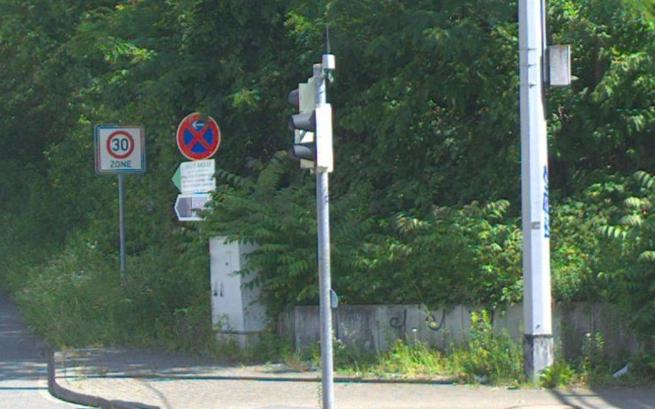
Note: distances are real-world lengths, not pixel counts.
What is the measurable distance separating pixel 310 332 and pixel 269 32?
15.8ft

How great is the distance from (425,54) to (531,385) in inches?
179

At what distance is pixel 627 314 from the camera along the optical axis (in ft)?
99.8

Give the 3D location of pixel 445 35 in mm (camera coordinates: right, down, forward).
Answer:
(1277, -1810, 31359)

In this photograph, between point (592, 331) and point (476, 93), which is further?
point (476, 93)

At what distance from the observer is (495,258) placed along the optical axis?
1224 inches

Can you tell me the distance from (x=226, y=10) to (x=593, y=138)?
5.57m

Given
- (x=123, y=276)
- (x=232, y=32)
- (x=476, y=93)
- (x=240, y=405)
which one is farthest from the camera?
(x=123, y=276)

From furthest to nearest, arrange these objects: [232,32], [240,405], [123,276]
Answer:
[123,276], [232,32], [240,405]

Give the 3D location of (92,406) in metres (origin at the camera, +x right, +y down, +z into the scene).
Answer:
(-2.34, 2.00, 28.67)

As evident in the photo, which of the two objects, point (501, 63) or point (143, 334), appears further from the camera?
point (143, 334)

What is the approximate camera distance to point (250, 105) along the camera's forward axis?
36841 millimetres

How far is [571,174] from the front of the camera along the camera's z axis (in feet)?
96.4

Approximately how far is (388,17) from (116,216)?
23.8 m

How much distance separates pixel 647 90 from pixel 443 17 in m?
2.38

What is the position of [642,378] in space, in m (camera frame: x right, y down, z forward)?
(3.22, 1.77, 29.54)

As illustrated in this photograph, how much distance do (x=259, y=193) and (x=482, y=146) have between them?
2.86m

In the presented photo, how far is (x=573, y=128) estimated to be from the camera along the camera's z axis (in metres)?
32.1

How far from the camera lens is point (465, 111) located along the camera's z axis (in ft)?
110

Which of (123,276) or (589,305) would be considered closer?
(589,305)

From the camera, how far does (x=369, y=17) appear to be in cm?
3162

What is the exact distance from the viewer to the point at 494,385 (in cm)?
2934

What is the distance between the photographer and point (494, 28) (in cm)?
3112
